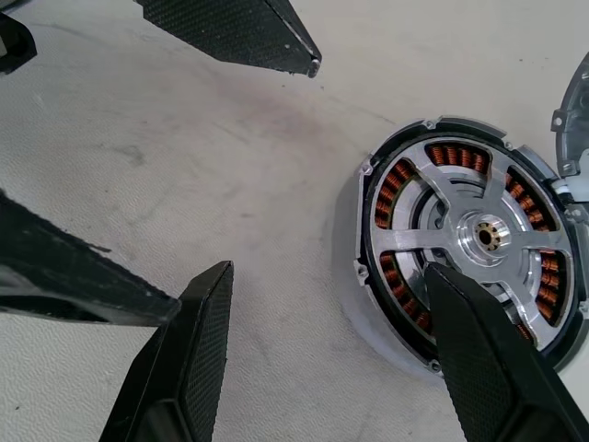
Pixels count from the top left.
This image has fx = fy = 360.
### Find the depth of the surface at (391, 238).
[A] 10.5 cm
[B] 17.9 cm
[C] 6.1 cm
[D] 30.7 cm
A

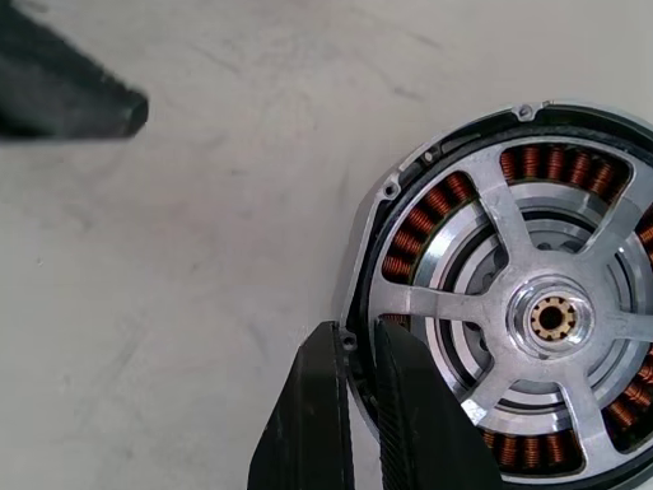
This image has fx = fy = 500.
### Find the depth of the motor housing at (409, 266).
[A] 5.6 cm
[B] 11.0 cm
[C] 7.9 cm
B

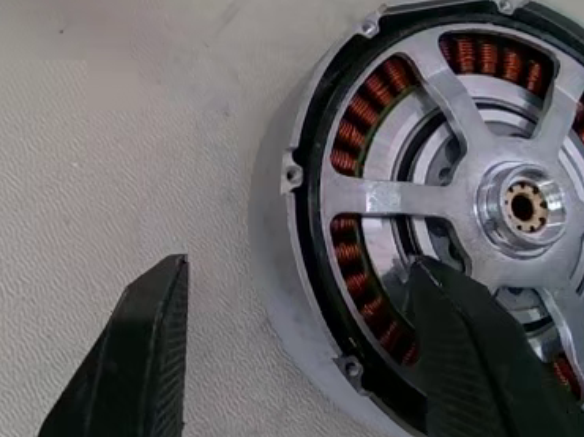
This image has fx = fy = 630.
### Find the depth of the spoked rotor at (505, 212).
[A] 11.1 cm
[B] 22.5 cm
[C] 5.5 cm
A

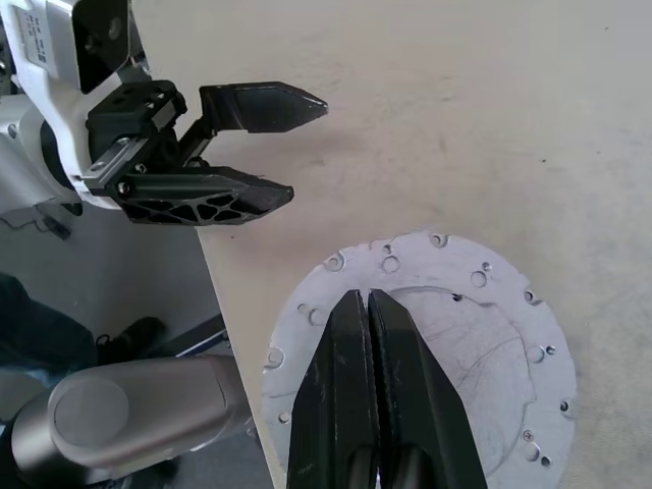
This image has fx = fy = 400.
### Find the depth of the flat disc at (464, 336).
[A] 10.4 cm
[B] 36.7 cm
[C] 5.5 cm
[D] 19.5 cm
A

